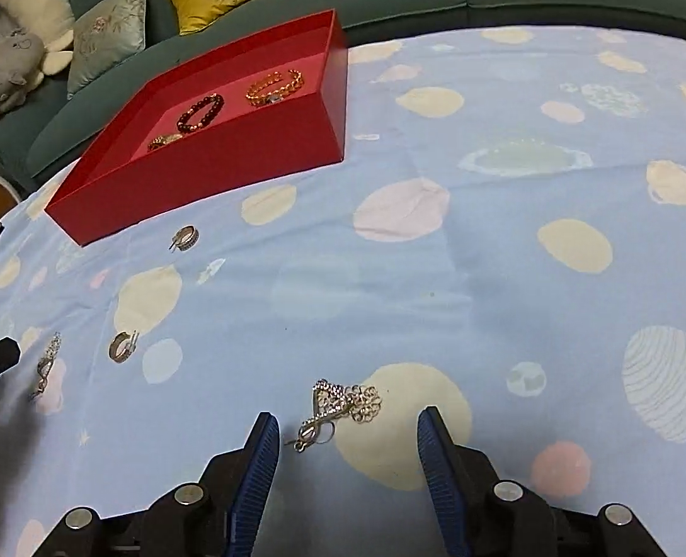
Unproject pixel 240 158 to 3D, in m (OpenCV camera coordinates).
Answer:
(-0.062, -0.074, 0.224)

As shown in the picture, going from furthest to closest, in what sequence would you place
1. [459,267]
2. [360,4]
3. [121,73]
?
1. [121,73]
2. [360,4]
3. [459,267]

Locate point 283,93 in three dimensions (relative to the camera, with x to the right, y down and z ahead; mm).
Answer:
(-53, -169, 321)

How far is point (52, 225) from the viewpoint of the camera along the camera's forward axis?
34.7cm

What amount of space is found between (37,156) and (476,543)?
145.8 centimetres

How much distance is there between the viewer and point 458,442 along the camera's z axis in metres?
0.113

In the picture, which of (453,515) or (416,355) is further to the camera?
(416,355)

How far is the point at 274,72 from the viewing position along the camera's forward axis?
13.91 inches

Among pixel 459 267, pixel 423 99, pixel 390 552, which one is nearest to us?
pixel 390 552

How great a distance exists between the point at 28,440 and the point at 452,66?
0.413m

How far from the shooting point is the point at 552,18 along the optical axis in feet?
2.165

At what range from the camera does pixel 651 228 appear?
5.41 inches

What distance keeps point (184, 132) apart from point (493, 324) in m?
0.343

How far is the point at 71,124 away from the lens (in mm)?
911

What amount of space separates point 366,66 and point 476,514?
0.351 metres

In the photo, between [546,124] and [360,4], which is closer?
[546,124]

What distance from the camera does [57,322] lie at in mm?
227

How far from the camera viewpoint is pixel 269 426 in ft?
0.368

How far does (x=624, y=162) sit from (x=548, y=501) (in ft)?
0.590

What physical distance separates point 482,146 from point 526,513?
0.190 m

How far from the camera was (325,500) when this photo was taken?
0.369 feet

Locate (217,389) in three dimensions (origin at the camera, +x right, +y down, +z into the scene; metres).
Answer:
(-0.053, 0.046, 0.153)
